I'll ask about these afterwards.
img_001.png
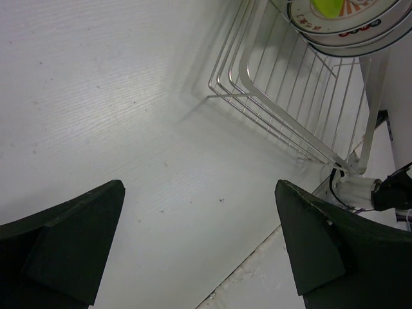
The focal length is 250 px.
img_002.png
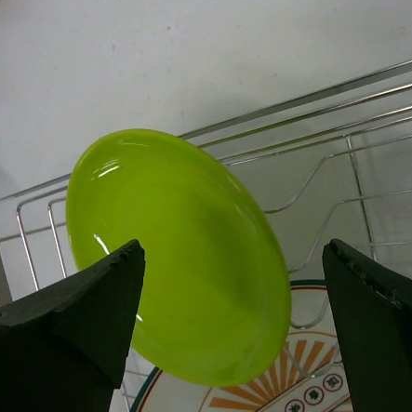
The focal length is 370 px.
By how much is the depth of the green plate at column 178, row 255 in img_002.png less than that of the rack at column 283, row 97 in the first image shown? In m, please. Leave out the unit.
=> 0.257
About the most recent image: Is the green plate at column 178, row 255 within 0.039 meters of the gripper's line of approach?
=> No
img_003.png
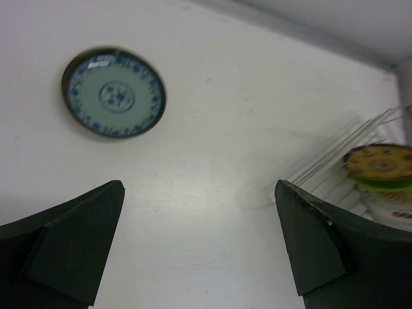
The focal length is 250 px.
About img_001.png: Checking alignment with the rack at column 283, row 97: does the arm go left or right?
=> right
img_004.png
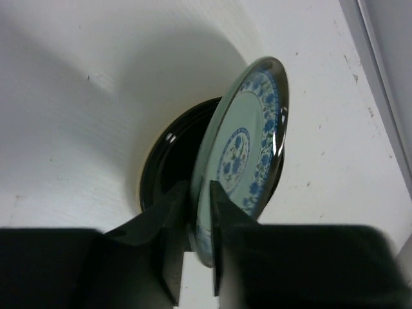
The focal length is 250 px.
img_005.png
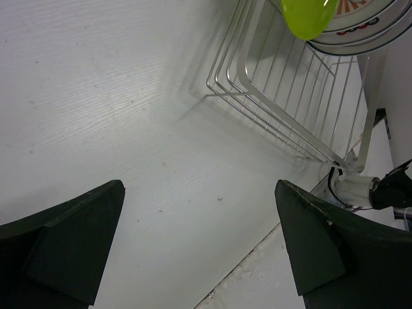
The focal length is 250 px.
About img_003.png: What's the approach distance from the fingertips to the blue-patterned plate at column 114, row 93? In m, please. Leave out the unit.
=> 0.239
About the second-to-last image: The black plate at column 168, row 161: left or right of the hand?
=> left
